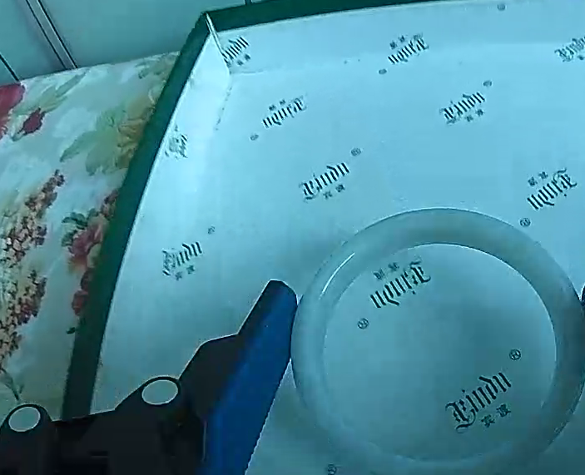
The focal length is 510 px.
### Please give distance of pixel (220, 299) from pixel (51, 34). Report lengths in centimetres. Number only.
26.2

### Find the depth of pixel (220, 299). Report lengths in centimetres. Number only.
16.8

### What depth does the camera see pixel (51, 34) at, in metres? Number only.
0.315

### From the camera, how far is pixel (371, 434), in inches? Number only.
5.1

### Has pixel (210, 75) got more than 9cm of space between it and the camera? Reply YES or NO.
YES

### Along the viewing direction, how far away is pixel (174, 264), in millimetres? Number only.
179

